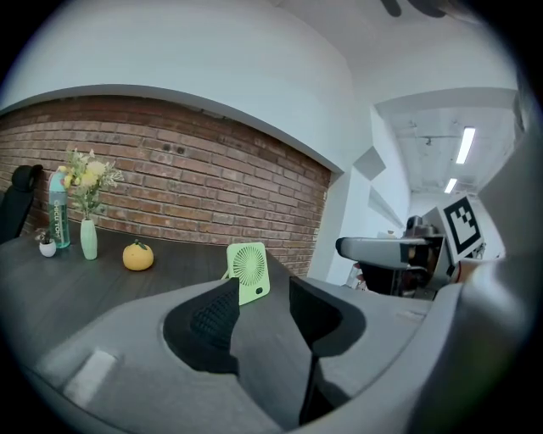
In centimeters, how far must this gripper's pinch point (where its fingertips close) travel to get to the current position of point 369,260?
9.2

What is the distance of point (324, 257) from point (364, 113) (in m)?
1.220

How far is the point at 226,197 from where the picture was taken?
650 mm

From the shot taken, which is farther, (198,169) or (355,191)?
(355,191)

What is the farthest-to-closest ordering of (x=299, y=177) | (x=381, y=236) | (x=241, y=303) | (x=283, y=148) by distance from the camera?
1. (x=381, y=236)
2. (x=299, y=177)
3. (x=283, y=148)
4. (x=241, y=303)

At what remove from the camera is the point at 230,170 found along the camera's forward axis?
0.636 metres

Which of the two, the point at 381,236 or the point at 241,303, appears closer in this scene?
the point at 241,303

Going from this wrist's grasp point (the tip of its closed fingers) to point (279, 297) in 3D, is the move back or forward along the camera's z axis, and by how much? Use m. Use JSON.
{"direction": "forward", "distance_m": 0.250}

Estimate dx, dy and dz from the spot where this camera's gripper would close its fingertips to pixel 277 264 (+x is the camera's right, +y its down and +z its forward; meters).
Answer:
(0.035, 0.187, 0.494)

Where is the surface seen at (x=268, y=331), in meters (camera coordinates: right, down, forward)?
(-0.001, 0.258, 0.227)

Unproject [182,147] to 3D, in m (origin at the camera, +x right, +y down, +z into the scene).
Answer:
(-0.412, -0.327, 0.504)

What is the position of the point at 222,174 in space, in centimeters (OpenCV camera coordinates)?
(-23.8, -21.1, 62.1)

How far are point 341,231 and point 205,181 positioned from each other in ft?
3.097

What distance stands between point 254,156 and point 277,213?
0.372 m

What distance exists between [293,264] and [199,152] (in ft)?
3.165

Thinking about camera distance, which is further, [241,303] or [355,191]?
[355,191]

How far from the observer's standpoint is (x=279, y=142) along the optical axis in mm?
739

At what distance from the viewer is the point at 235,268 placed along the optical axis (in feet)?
1.032

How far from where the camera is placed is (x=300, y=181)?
86.7 cm

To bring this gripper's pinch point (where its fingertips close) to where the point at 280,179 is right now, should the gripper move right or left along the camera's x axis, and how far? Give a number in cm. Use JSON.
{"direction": "right", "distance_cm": 6.3}

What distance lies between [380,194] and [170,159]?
6.848ft

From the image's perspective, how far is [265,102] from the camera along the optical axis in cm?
52.0

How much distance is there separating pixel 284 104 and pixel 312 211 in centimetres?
74.5

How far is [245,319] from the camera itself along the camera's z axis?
247 millimetres

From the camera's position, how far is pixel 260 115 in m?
0.523

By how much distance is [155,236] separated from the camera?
50.2 cm

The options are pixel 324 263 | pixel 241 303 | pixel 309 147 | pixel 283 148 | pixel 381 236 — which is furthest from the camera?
pixel 381 236
